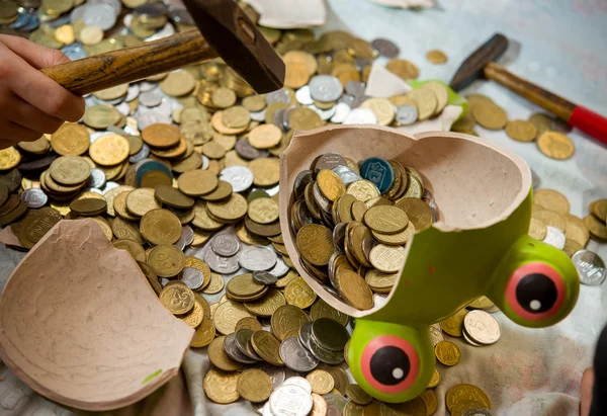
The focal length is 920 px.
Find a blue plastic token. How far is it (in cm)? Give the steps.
Pixel: (378, 173)
Endpoints: (364, 160), (391, 185)
Size in pixels = √((391 − 364)² + (185 − 160)²) = 37 px
Physical size ≈ 2.1 cm
Distance = focal length × physical size ÷ size in pixels = 920 × 2.1 ÷ 37 = 52.2 cm
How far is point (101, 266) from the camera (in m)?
0.482
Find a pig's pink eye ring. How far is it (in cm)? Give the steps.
Pixel: (389, 364)
Endpoints: (368, 343), (412, 384)
Size in pixels = √((412 − 368)² + (384 − 343)²) = 60 px
Physical size ≈ 2.9 cm
Distance = focal length × physical size ÷ size in pixels = 920 × 2.9 ÷ 60 = 44.5 cm
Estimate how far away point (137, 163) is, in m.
0.578
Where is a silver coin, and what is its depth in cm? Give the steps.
Pixel: (296, 355)
Endpoints: (281, 342), (313, 368)
Size in pixels = √((313 − 281)² + (368 − 342)²) = 41 px
Physical size ≈ 2.2 cm
Distance = focal length × physical size ÷ size in pixels = 920 × 2.2 ÷ 41 = 49.4 cm
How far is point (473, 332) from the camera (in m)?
0.515
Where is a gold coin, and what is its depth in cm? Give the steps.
Pixel: (385, 219)
Endpoints: (364, 217), (408, 222)
Size in pixels = √((408 − 364)² + (222 − 217)²) = 44 px
Physical size ≈ 2.3 cm
Distance = focal length × physical size ÷ size in pixels = 920 × 2.3 ÷ 44 = 48.1 cm
